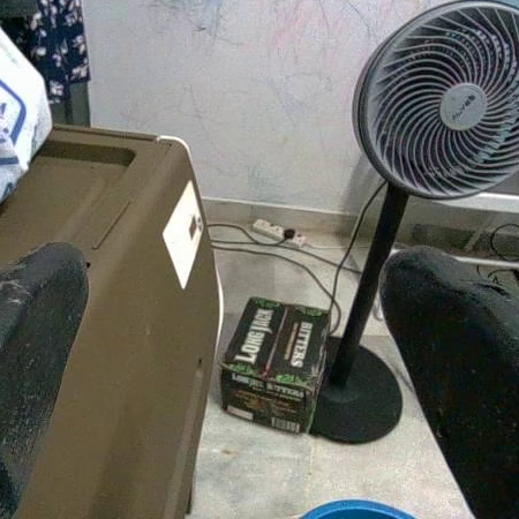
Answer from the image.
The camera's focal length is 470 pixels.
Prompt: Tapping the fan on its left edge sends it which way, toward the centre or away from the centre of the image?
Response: Away from the centre

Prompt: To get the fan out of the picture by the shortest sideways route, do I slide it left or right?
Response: Right

